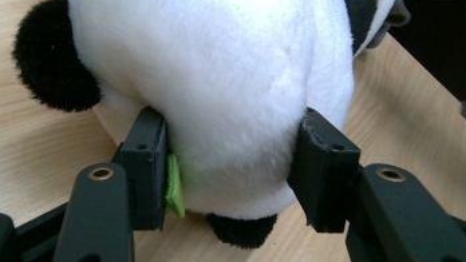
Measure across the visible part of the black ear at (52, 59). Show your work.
Real size ≈ 2.1 cm
Opposite edges: (19, 72), (75, 51)
Size in pixels = √((75 - 19)² + (72 - 51)²) = 60 px
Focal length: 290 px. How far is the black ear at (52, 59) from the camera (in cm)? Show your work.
Distance from the camera = focal length · real size / size in pixels = 290 · 2.1 / 60 = 10.2 cm
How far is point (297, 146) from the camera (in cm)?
8.6
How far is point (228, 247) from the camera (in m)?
0.150
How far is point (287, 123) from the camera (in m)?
0.086
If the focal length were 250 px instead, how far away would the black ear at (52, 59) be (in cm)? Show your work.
Distance from the camera = focal length · real size / size in pixels = 250 · 2.1 / 60 = 8.8 cm
